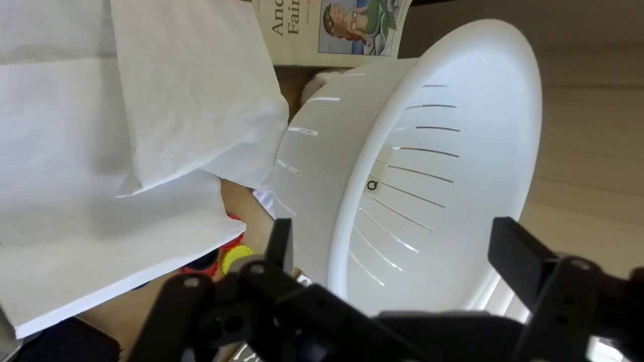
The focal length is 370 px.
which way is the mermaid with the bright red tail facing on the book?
The mermaid pictured on the book has a green tail, not a bright red one.
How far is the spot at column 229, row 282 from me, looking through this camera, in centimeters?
11.4
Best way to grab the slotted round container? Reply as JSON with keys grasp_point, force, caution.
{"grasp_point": "pinch the rim, one finger inside and one outside", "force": "light to moderate", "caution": "avoid snagging the nearby paper or book when lifting"}
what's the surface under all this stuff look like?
It's a tan or light brown tabletop-like surface, mostly hidden by the clutter.
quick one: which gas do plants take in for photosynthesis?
Carbon dioxide
